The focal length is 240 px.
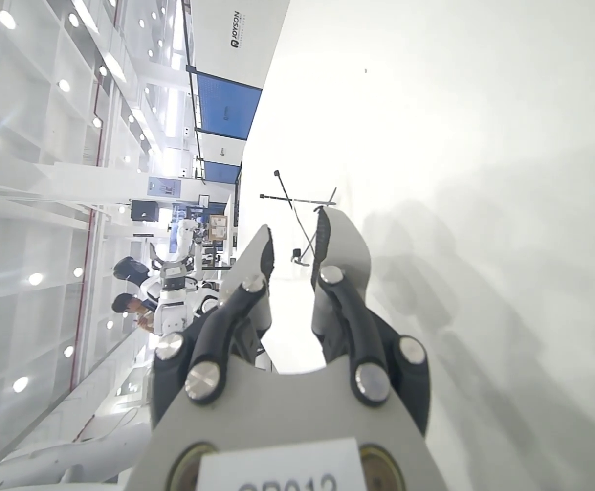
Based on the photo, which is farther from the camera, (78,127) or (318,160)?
(78,127)

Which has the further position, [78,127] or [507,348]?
[78,127]

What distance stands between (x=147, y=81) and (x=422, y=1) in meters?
8.008

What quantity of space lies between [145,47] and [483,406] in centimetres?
890.2

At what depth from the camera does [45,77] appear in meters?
3.849

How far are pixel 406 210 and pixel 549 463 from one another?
0.102m

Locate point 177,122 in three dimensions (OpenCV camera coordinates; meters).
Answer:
(-3.325, -3.468, 5.795)

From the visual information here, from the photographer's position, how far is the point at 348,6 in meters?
0.172

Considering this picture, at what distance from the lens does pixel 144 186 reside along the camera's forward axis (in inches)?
183.20

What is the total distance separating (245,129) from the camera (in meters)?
3.629

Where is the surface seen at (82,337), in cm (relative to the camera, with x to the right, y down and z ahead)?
(-486.1, 204.8, 502.6)

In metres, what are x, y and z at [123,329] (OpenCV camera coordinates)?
(-4.843, 2.325, 6.225)

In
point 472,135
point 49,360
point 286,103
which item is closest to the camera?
point 472,135

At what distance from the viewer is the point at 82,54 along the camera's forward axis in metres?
4.557

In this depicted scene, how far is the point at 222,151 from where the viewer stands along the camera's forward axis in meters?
4.145

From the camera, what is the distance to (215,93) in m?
2.846

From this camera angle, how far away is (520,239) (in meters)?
0.076

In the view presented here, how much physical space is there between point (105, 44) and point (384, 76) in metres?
7.825

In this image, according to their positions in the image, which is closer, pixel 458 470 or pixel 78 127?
pixel 458 470

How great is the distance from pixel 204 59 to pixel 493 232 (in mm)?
3365

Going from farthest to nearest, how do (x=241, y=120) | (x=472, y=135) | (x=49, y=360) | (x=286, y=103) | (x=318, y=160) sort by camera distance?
(x=49, y=360) > (x=241, y=120) > (x=286, y=103) > (x=318, y=160) > (x=472, y=135)

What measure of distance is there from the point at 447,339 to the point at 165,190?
5771 millimetres

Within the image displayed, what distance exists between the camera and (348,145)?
0.564 feet
